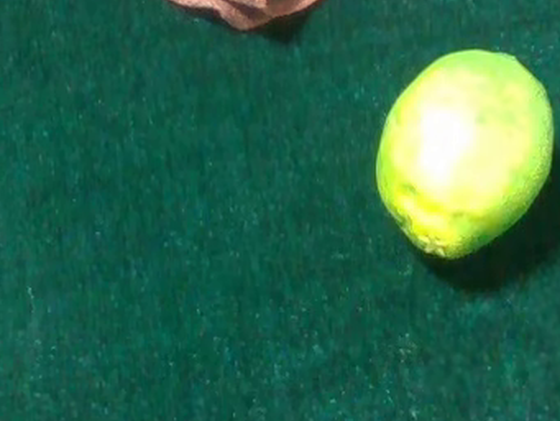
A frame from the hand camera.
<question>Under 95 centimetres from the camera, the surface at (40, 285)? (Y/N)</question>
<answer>Y.</answer>
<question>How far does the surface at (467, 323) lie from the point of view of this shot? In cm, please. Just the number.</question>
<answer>40</answer>
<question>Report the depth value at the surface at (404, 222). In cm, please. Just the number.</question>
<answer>38</answer>
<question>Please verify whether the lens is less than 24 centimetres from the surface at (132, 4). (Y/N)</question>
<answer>N.</answer>
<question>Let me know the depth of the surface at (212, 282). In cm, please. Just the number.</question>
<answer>41</answer>
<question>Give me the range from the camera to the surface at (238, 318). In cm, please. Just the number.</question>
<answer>40</answer>
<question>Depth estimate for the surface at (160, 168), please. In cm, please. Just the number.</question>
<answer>43</answer>
